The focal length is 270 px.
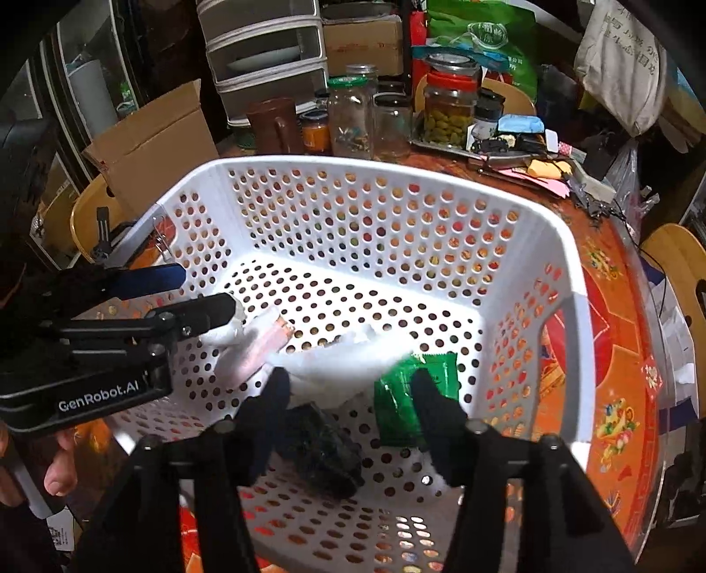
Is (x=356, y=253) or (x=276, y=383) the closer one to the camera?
(x=276, y=383)

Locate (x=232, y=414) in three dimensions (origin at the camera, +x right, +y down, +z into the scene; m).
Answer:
(-0.097, 0.091, 0.194)

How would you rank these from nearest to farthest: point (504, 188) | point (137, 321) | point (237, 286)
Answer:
1. point (137, 321)
2. point (237, 286)
3. point (504, 188)

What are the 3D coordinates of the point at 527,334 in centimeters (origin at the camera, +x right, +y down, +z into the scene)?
(11.0, 2.0, 14.1)

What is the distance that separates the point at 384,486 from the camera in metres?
0.16

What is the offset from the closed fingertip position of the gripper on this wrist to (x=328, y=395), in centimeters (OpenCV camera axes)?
(-1.6, 2.7, 4.9)

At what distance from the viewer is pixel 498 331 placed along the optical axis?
0.641ft

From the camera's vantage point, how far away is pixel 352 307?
0.24m

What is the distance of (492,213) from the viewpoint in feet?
0.51

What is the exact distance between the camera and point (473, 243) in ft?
0.59

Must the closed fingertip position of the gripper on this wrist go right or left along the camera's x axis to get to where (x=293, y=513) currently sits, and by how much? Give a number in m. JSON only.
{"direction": "left", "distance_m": 0.029}

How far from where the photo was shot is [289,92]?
0.39 m

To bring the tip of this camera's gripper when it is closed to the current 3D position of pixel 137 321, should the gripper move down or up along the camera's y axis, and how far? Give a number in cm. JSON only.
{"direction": "up", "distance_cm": 2.8}

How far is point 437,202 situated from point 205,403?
24.3 cm

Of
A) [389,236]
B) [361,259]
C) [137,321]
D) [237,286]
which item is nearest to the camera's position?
[137,321]

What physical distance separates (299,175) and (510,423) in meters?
0.23

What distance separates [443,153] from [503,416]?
1.440ft

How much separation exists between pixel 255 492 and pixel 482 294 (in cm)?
21.9

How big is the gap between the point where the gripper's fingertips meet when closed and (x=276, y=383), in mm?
41

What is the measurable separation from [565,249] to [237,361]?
24.0 cm

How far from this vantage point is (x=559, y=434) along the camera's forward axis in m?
0.07

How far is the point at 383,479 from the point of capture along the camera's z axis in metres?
0.16

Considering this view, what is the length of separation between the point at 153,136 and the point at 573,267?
1.822ft

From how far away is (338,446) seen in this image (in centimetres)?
14.7

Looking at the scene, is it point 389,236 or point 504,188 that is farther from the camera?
point 504,188

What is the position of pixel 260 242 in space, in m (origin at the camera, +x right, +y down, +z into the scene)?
(-0.097, -0.065, 0.278)
